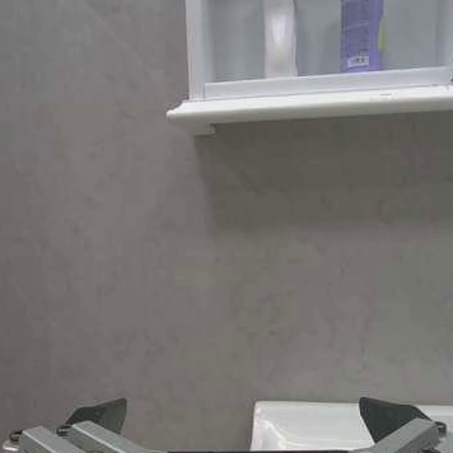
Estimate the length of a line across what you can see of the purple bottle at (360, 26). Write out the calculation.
True size ~ 4.1 cm
Edges: (341, 26), (381, 26)
Apparent size = 381 - 341 = 40 px
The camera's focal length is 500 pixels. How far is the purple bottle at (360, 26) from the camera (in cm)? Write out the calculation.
Distance from the camera = focal length * true size / apparent size = 500 * 4.1 / 40 = 51.2 cm
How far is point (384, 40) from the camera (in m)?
0.594
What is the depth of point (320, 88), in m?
0.518
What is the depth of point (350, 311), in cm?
65.8
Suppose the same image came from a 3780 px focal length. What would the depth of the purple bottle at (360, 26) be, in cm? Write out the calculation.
Distance from the camera = focal length * true size / apparent size = 3780 * 4.1 / 40 = 387.4 cm
